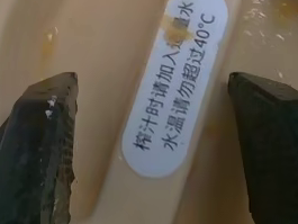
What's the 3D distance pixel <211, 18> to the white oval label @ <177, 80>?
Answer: 14 mm.
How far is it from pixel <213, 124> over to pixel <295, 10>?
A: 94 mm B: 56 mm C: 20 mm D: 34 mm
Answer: D
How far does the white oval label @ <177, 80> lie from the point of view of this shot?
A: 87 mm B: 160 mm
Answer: A
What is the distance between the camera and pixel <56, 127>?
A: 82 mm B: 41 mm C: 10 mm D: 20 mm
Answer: A
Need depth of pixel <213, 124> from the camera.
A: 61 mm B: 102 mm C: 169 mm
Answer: B
